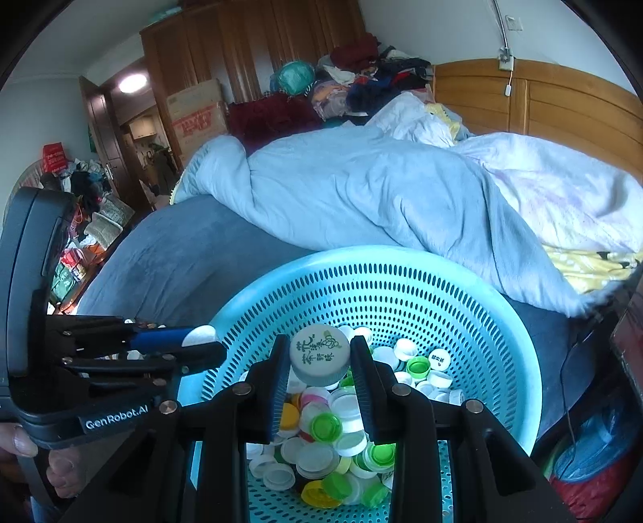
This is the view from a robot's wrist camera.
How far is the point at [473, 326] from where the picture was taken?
24.3 centimeters

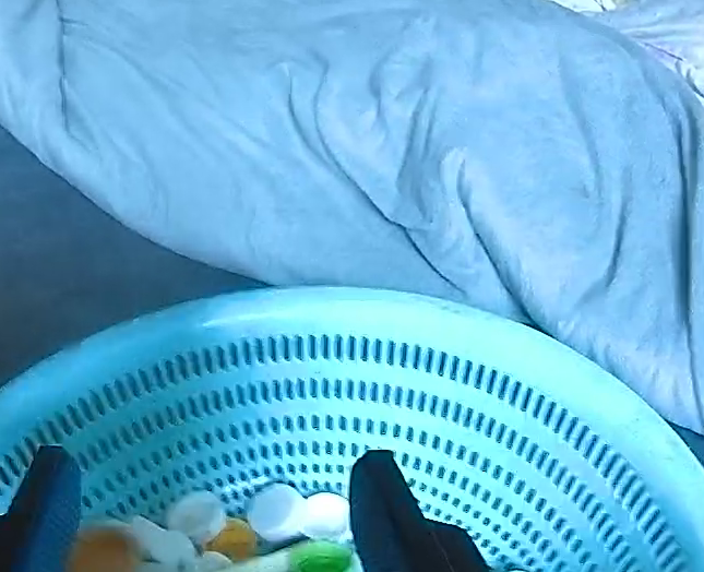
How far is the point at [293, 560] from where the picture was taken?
32.1 centimeters

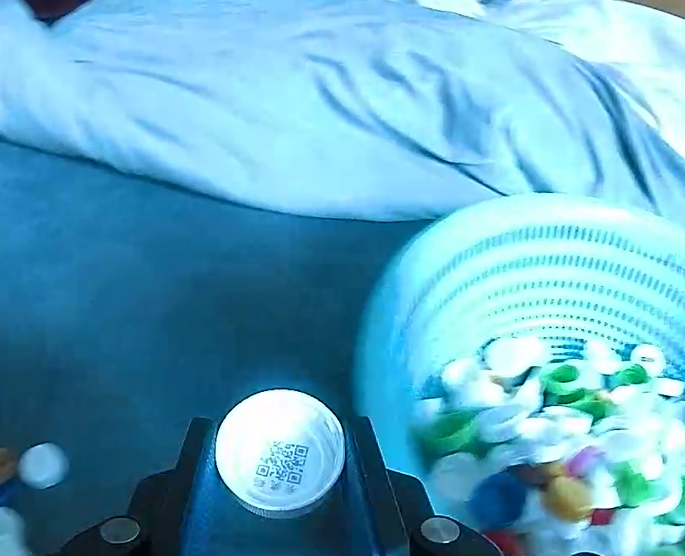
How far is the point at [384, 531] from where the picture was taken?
7.8 centimeters

